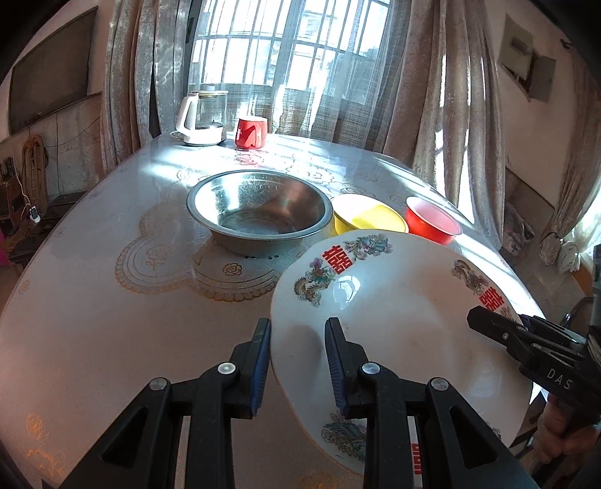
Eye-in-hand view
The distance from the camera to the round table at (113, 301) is 18 centimetres.
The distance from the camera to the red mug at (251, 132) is 53 centimetres.
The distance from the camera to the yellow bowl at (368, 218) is 36 centimetres.
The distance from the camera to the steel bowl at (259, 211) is 33 centimetres.
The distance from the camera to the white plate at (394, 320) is 16 centimetres.
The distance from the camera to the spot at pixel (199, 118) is 54 centimetres.
